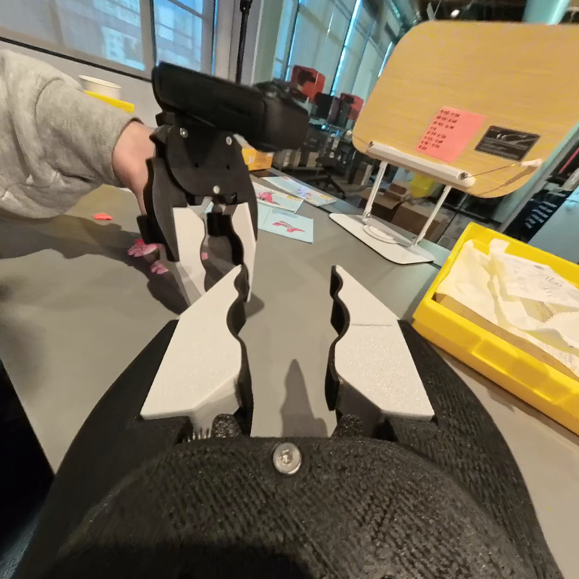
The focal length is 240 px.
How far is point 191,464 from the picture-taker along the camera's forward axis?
49 millimetres

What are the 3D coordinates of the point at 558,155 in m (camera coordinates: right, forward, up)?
(3.057, 2.762, 1.524)

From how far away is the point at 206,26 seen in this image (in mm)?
2762

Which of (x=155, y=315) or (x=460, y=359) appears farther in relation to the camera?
(x=460, y=359)

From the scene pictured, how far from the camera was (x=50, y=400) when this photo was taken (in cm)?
15.0

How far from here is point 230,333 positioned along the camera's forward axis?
0.086 metres

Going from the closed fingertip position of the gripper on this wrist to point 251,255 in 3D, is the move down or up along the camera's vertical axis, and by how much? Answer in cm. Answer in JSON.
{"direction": "up", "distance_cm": 2.1}

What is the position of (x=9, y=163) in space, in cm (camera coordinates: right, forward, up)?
(-21.4, 18.6, 9.6)

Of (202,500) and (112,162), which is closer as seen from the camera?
(202,500)

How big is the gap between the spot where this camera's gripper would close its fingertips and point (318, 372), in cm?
11.4

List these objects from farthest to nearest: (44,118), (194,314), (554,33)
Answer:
(554,33) > (44,118) > (194,314)

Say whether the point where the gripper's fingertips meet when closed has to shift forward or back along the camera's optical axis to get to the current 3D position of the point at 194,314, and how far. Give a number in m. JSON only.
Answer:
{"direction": "back", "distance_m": 0.058}

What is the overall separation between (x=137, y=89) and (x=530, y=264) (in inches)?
139.63

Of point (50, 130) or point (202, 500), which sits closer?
point (202, 500)

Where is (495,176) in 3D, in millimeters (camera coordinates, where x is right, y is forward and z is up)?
(332, 393, 183)

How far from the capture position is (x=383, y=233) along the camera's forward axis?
55.4cm

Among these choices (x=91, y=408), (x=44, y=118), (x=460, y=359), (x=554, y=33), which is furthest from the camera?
(x=554, y=33)

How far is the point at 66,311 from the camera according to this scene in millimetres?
202

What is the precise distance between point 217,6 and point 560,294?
4089 millimetres

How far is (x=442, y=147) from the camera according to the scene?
43.8cm

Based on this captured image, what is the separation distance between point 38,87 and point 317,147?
4869mm

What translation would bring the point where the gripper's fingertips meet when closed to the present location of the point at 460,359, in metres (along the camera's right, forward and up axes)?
(0.198, 0.127, -0.095)

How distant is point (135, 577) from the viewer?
0.121ft

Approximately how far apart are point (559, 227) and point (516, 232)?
4.113 feet

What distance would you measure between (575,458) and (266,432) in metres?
0.282

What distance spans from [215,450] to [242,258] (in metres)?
0.202

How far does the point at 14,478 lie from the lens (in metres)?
0.161
